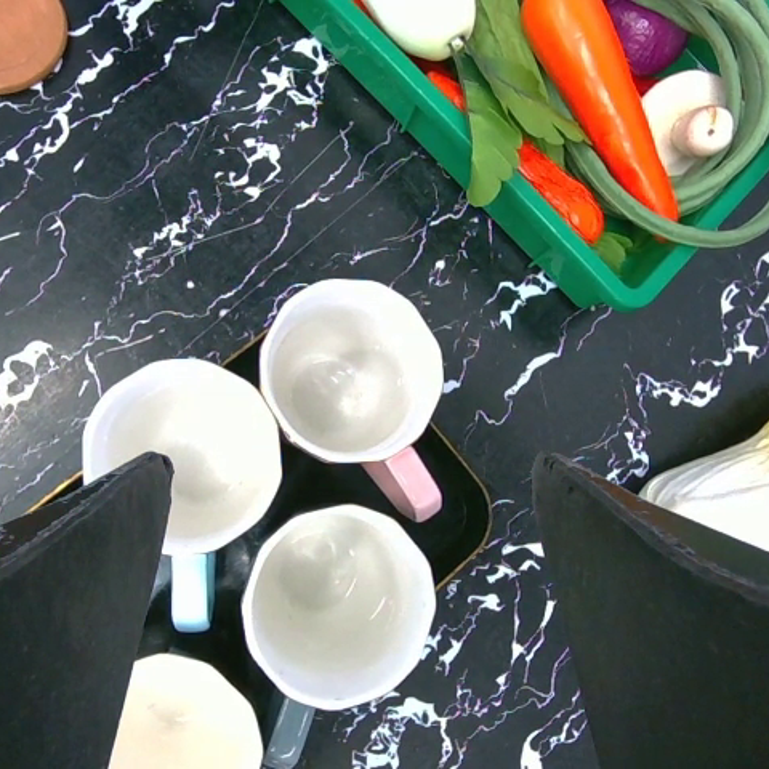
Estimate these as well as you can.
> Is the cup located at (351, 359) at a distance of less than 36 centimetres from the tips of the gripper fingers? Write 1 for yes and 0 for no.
1
